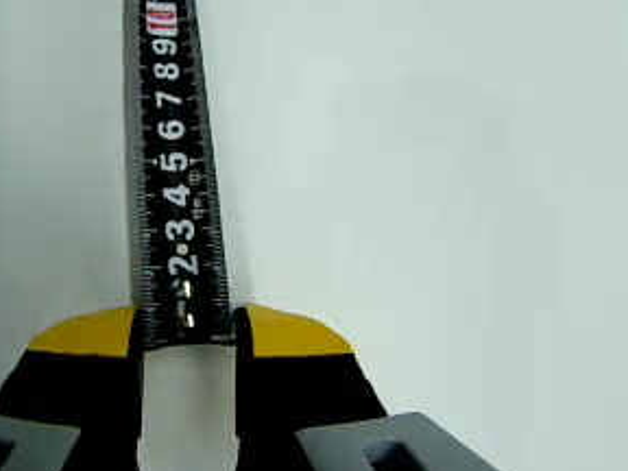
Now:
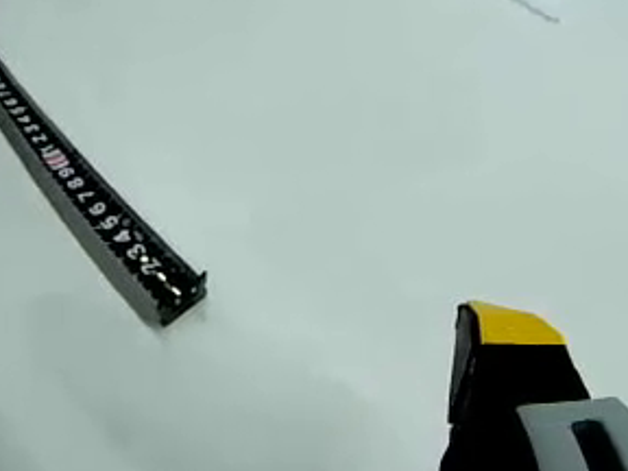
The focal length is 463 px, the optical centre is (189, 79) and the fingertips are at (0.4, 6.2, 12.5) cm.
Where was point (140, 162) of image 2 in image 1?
[262, 63]
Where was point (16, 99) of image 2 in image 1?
out of view
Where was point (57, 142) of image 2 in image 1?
out of view
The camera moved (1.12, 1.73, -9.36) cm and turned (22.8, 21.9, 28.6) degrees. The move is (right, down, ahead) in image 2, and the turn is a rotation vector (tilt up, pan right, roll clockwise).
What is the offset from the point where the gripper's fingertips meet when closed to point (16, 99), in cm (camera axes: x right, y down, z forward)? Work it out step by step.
In image 1: out of view, so can't triangulate
Depth by eye ≈ 26.4 cm
Right of the camera ≈ -10.4 cm
Down from the camera ≈ 1.2 cm
From the fingertips = (right, down, depth) - fingertips = (-10.4, 1.2, 26.4) - (0.4, 6.2, 12.5) = (-10.8, -5.0, 13.9) cm
Between the fingers? no
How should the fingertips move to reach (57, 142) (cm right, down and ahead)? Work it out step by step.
In image 1: out of view, so can't triangulate
Depth by eye ≈ 23.7 cm
Right of the camera ≈ -7.0 cm
Down from the camera ≈ 3.4 cm
From the fingertips = (right, down, depth) - fingertips = (-7.0, 3.4, 23.7) - (0.4, 6.2, 12.5) = (-7.4, -2.8, 11.2) cm
Between the fingers? no
